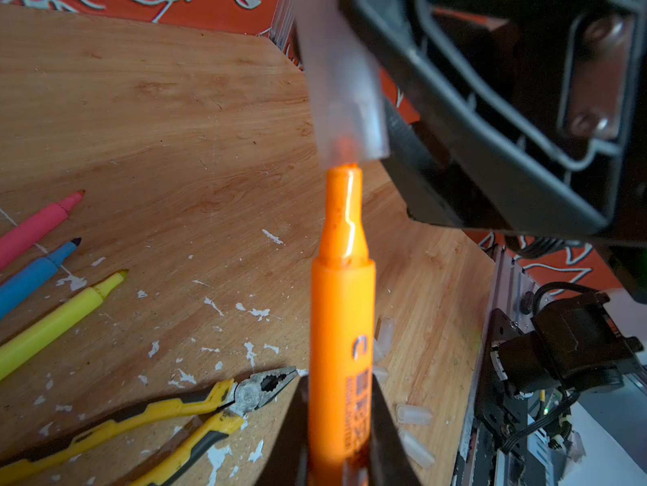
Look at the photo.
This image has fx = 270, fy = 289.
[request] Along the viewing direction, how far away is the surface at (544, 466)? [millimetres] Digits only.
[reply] 328
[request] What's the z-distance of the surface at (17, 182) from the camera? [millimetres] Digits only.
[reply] 237
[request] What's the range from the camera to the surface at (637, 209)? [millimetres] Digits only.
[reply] 63
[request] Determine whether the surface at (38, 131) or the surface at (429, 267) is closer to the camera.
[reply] surface at (38, 131)
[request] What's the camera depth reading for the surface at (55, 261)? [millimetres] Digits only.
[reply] 211
